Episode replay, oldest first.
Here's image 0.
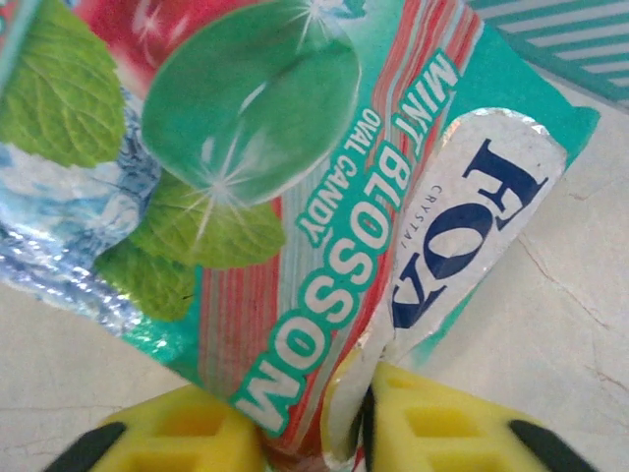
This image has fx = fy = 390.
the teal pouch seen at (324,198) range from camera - 7 cm
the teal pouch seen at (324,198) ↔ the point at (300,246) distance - 1 cm
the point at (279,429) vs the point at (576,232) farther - The point at (576,232)
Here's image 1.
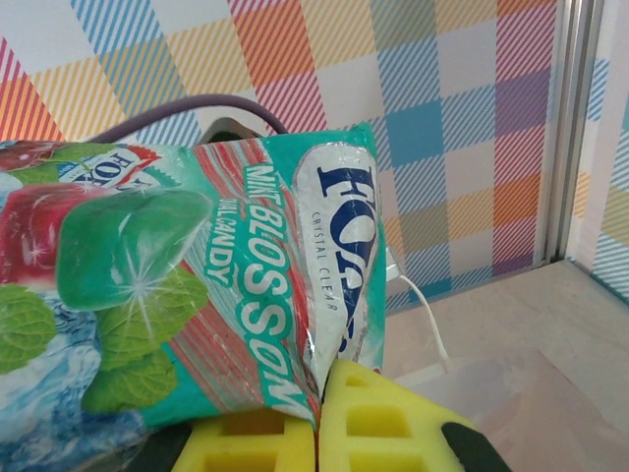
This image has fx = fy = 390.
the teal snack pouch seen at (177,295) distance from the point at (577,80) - 69 cm
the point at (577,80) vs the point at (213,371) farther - The point at (577,80)
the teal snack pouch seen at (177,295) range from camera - 7 cm
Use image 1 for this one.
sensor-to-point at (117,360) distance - 6 cm
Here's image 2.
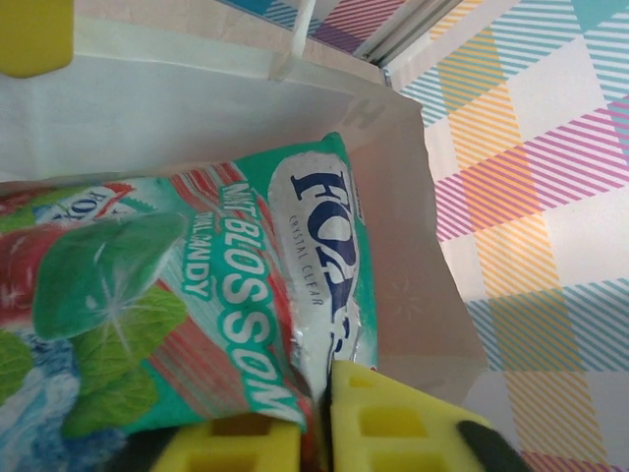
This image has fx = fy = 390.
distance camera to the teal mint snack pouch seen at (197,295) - 7 cm
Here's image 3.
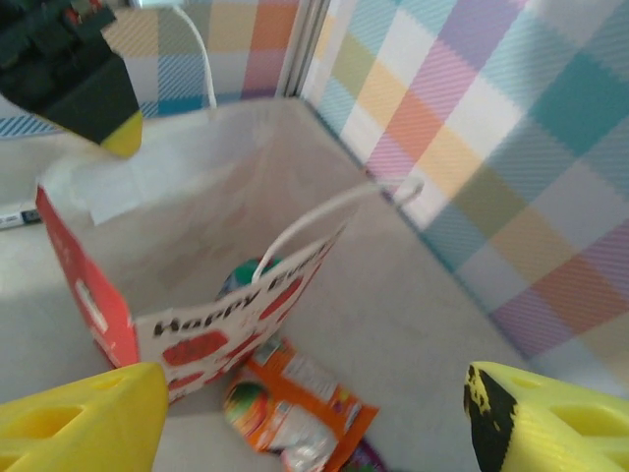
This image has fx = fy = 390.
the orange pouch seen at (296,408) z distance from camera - 39 cm
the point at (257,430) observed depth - 38 cm
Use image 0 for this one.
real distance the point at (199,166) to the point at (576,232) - 12 cm
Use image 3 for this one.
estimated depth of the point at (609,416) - 7 cm
